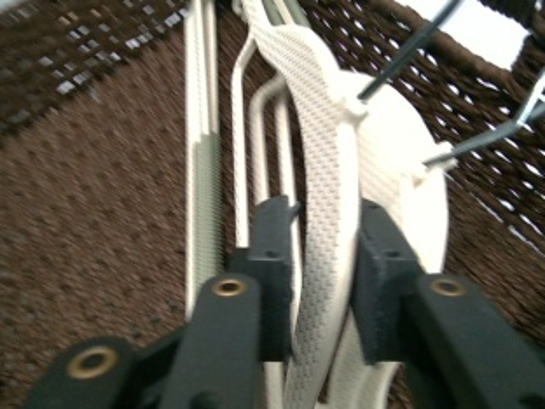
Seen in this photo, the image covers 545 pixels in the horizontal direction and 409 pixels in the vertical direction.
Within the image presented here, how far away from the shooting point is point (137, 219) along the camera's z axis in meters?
0.231

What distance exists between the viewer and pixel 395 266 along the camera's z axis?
76 mm

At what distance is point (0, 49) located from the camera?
239 mm

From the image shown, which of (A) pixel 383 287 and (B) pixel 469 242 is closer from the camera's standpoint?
(A) pixel 383 287

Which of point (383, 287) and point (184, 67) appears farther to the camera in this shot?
point (184, 67)

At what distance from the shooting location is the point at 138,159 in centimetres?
24.8

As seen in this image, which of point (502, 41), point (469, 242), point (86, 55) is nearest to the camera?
point (469, 242)

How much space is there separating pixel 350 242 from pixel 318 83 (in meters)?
0.043

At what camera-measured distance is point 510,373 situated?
0.168 feet

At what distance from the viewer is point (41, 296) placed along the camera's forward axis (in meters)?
0.221

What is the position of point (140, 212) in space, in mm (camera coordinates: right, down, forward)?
(-80, 5, 232)

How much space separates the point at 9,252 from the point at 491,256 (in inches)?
10.91

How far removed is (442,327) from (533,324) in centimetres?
14.7

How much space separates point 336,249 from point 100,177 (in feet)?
0.672

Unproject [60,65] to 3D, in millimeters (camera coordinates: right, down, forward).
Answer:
(-148, -97, 265)

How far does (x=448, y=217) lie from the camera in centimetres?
19.7

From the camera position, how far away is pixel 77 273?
0.223 metres
